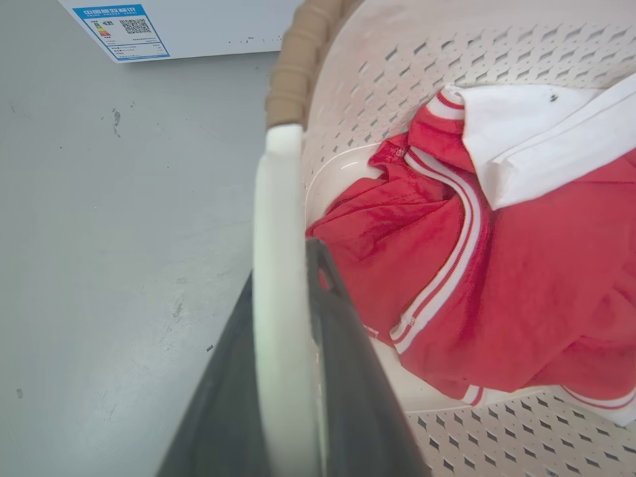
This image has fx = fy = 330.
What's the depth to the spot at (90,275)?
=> ~43.3 centimetres
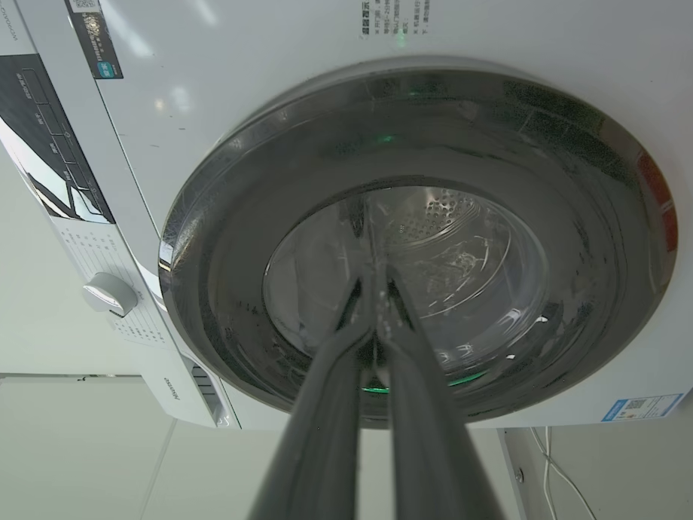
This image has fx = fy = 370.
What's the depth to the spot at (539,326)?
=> ~42.2 centimetres
